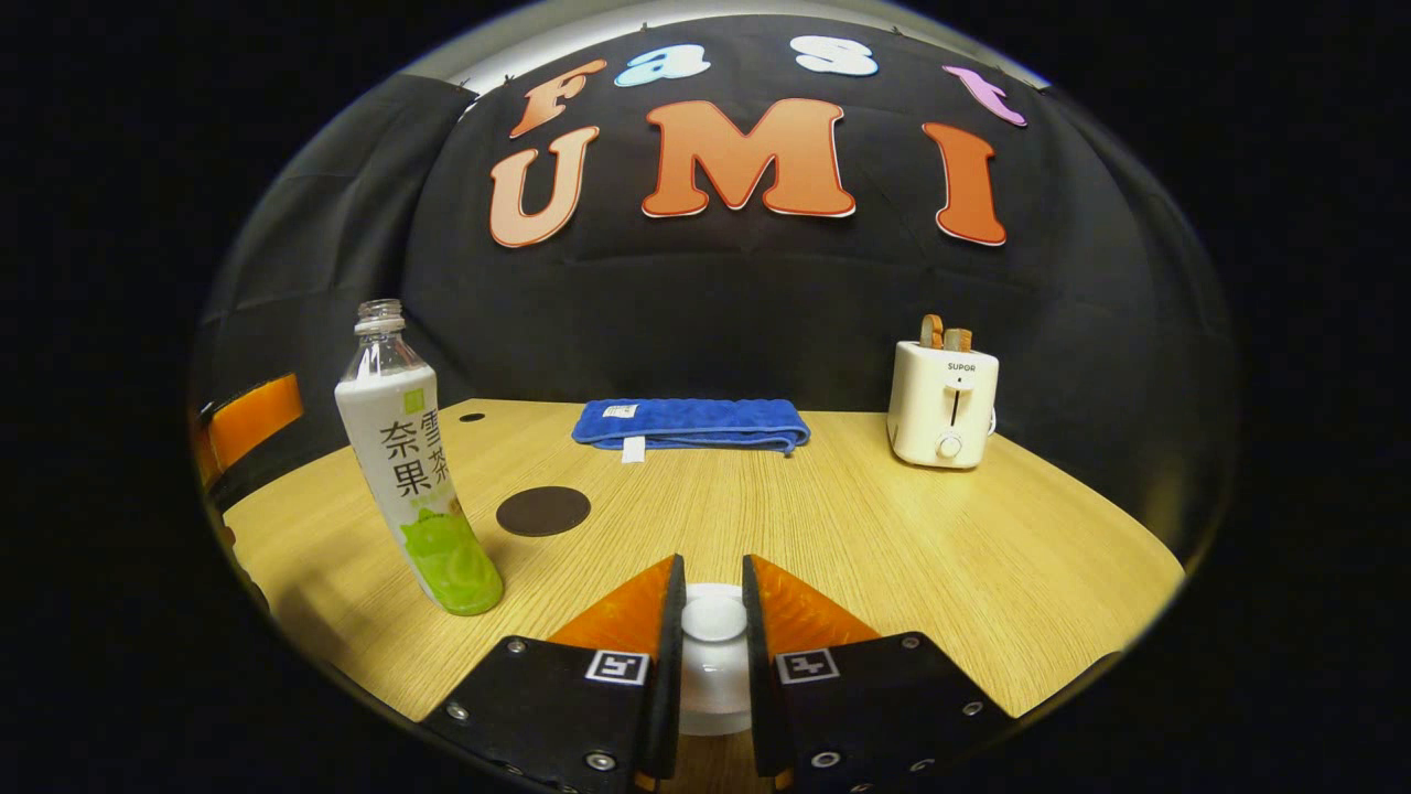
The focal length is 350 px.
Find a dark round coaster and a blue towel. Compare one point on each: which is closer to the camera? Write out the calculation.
Dark round coaster: at (541, 511), depth ≈ 32.5 cm
Blue towel: at (678, 422), depth ≈ 58.1 cm
Compare the depths: 32.5 < 58.1
Answer: dark round coaster
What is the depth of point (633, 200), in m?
0.596
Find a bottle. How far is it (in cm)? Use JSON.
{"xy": [413, 470], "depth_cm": 12.8}
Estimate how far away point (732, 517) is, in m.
0.333
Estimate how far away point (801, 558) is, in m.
0.258
